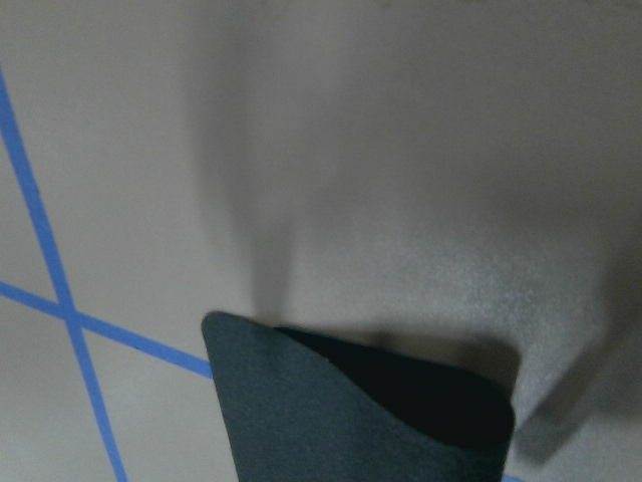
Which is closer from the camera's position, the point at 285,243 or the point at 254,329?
the point at 285,243

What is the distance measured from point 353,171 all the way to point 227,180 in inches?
1.57

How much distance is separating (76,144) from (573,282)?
0.15 metres

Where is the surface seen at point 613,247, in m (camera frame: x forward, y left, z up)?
(0.102, -0.065, -0.002)

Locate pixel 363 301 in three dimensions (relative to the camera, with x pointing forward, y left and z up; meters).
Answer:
(0.138, -0.013, -0.019)

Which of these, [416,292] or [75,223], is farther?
[75,223]

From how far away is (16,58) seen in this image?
0.14 metres

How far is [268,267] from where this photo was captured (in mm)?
147

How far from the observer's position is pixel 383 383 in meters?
0.14

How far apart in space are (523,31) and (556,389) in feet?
0.30

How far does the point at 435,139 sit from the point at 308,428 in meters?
0.11

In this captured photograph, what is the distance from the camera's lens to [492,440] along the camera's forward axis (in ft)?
0.40

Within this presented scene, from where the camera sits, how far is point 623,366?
115 millimetres

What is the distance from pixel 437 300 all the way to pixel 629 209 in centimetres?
5.0

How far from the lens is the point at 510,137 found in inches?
3.91

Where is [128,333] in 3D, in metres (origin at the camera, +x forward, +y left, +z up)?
(0.199, 0.083, -0.041)

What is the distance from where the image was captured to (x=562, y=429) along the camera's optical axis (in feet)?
0.43

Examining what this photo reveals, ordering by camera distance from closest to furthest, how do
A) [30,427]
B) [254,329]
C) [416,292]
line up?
[416,292] < [254,329] < [30,427]

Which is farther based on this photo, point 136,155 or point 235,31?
point 136,155

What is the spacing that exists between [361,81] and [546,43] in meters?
0.04

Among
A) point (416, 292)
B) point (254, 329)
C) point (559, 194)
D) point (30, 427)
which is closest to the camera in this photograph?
point (559, 194)

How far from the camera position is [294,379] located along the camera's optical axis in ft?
0.52

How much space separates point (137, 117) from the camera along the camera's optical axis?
0.450 ft
